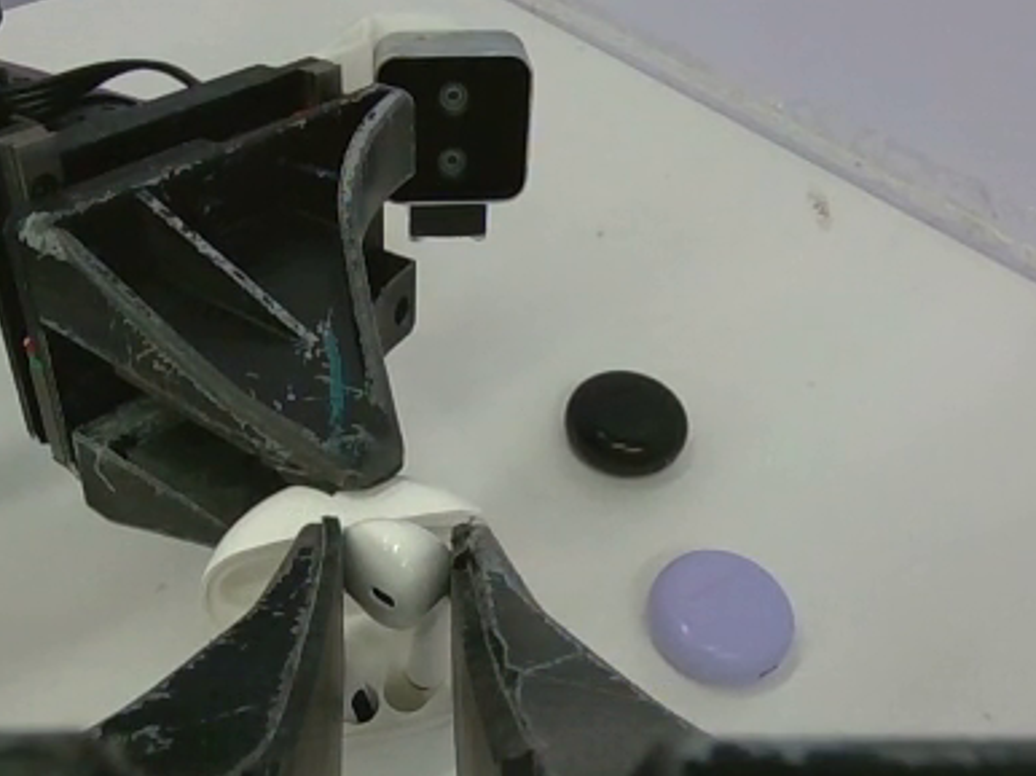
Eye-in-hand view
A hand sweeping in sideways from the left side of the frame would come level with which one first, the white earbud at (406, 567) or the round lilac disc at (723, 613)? the white earbud
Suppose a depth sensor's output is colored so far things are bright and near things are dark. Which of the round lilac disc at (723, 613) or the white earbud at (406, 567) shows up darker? the white earbud
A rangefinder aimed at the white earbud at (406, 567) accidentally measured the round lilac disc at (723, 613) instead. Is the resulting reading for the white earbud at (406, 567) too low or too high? too high
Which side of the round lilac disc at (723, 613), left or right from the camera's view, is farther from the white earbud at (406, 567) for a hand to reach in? right
